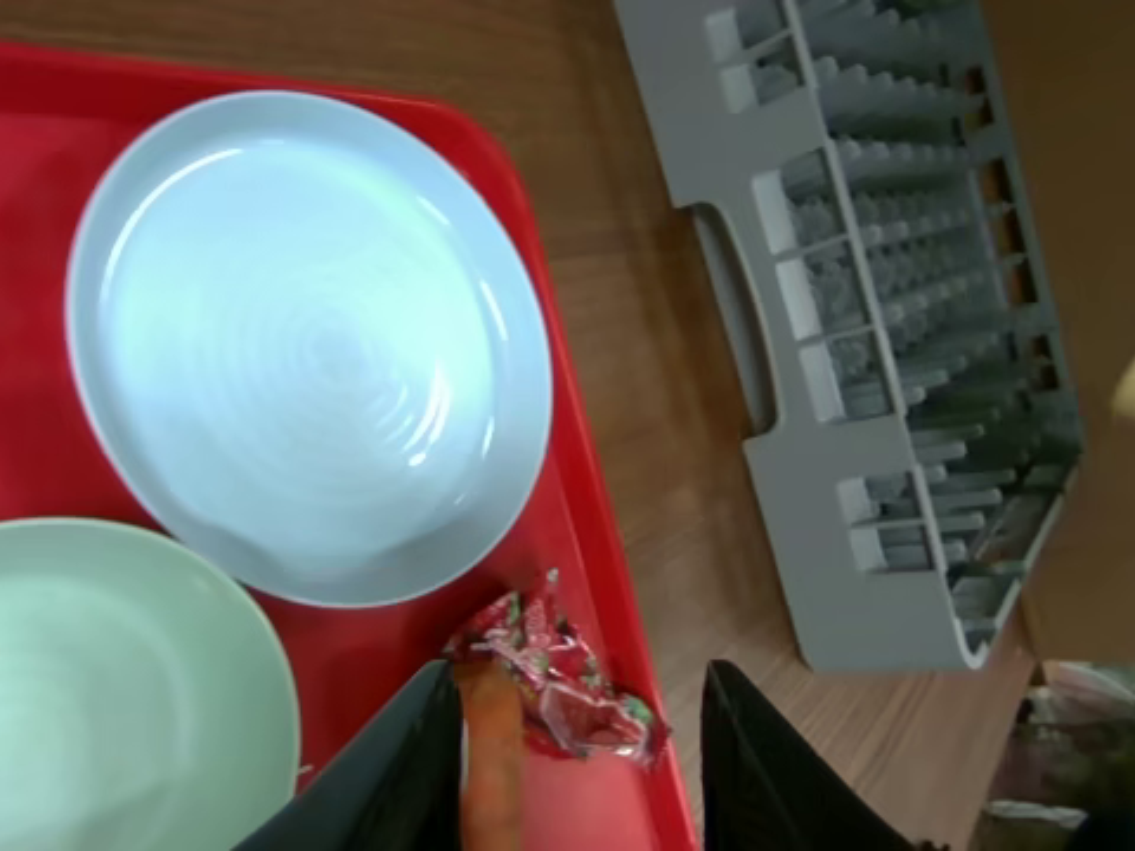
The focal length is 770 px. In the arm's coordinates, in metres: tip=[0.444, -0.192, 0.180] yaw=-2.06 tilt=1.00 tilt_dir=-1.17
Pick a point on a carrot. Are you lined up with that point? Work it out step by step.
Carrot: at (488, 693)
Going straight down, the gripper lands at: (145, 656)
Error right in the picture ≈ 0.108 m
Error up in the picture ≈ -0.013 m
Picture right, in the arm's axes = (cos(yaw), sin(yaw)) = (cos(-2.06), sin(-2.06)) = (-0.470, -0.883)
Picture up, in the arm's axes = (-sin(yaw), cos(yaw)) = (0.883, -0.470)
Move = error right * picture right + error up * picture up = 0.108 * (-0.470, -0.883) + (-0.013) * (0.883, -0.470) = (-0.062, -0.089) m
Goal = tip + move = (0.444, -0.192) + (-0.062, -0.089) = (0.382, -0.281) m
Length of the move = sqrt((-0.062)^2 + (-0.089)^2) = 0.108 m
Lined up (within 0.02 m)? 0.108 >= 0.02, so no
